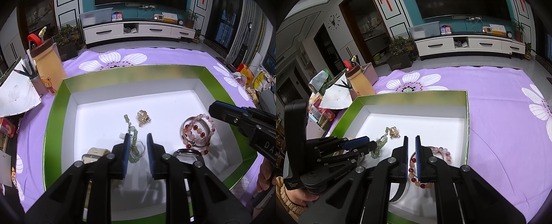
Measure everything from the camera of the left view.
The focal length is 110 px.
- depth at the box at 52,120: 10.1 cm
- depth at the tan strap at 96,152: 10.2 cm
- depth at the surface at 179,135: 17.0 cm
